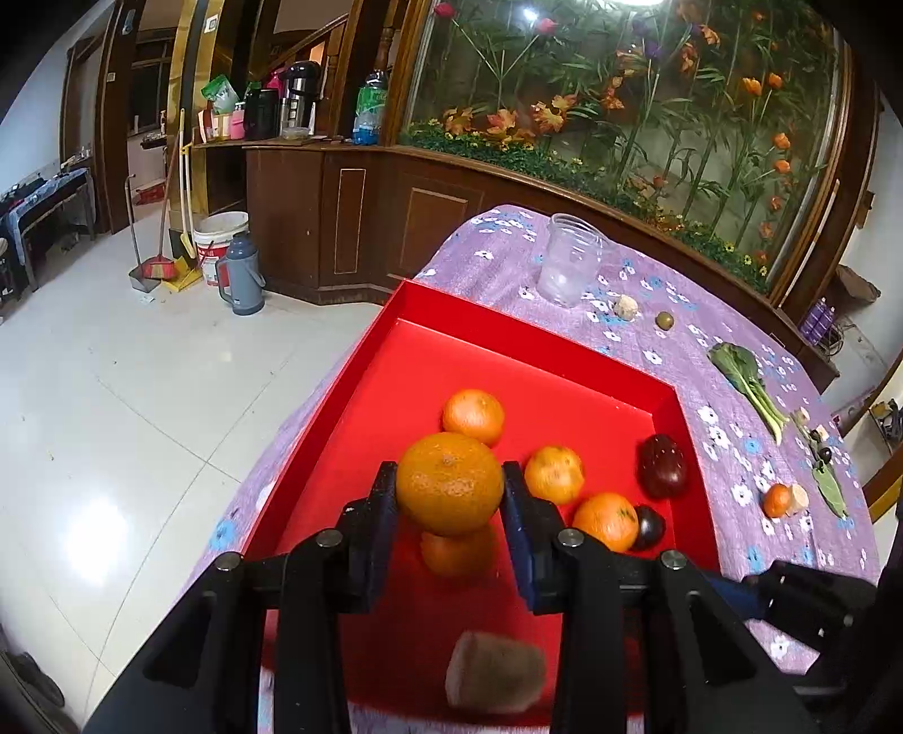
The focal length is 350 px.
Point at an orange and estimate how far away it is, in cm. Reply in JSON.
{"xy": [450, 480], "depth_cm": 9.9}
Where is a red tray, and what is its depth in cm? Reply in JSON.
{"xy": [430, 345], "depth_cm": 24.2}
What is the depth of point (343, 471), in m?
0.161
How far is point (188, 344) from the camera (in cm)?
117.6
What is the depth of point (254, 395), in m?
1.098
